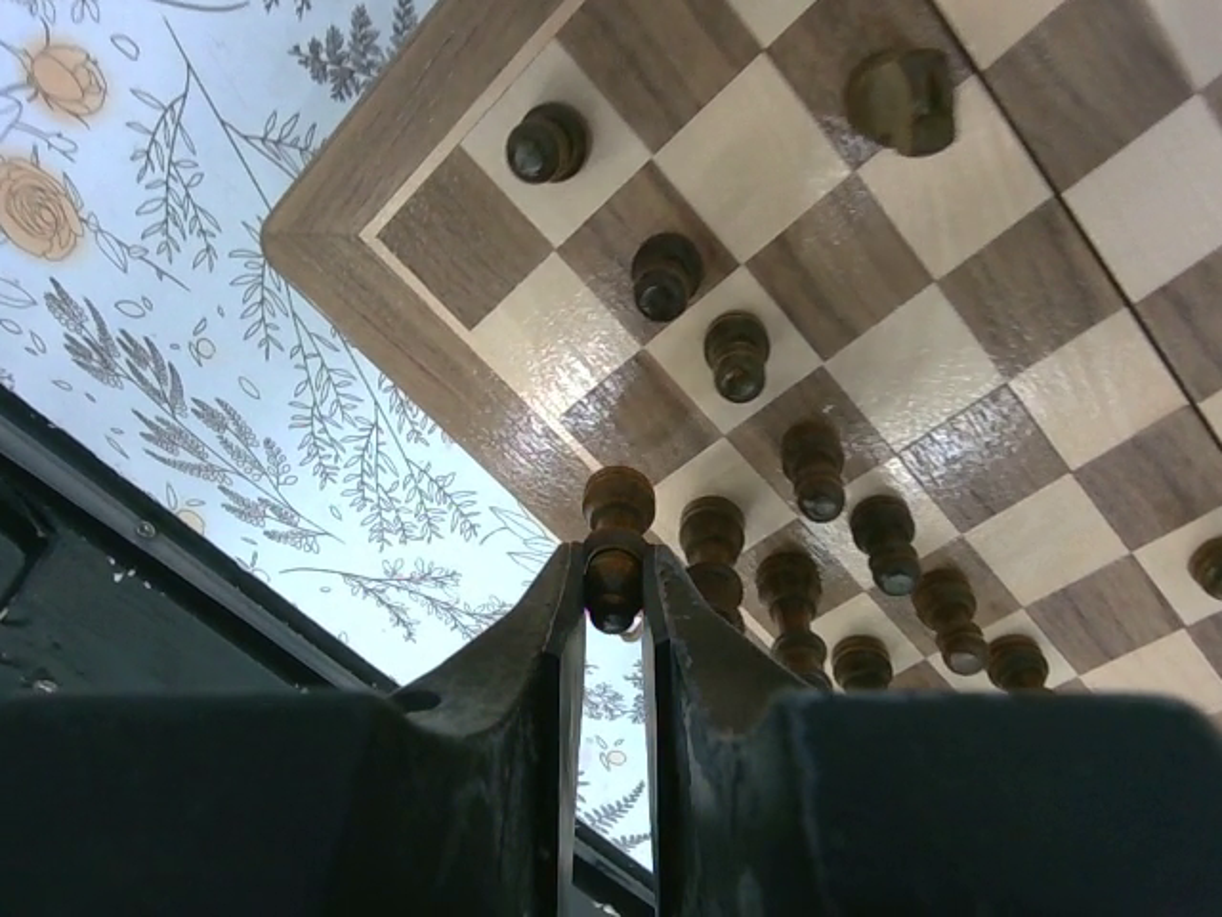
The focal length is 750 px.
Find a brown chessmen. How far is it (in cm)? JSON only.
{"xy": [944, 600], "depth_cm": 19.4}
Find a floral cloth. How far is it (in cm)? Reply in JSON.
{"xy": [159, 119], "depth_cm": 19.3}
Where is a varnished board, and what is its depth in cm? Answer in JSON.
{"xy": [940, 304], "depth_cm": 16.7}
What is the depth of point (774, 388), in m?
0.18
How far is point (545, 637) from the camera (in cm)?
9.5
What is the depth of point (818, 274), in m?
0.17
